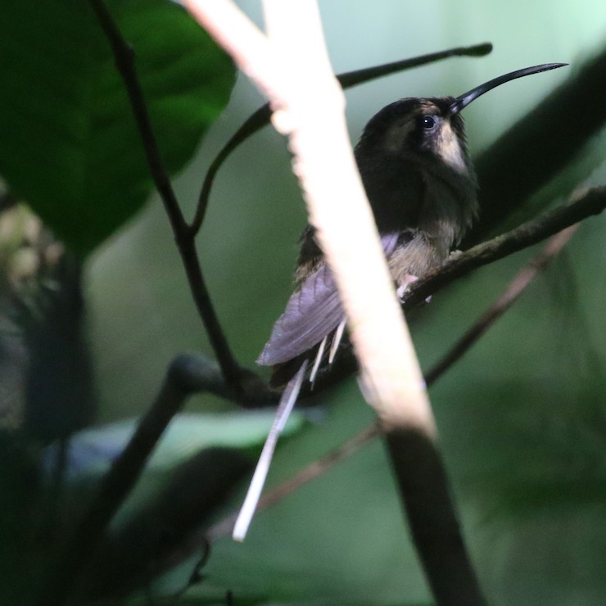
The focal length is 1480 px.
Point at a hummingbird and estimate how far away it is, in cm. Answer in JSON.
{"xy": [406, 228], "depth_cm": 44.2}
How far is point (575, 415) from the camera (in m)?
0.43
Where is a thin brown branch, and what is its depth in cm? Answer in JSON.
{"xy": [431, 377], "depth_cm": 41.4}
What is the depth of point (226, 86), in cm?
40.3
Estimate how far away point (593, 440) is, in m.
0.42
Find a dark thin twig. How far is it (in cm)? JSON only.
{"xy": [345, 83], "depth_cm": 37.8}
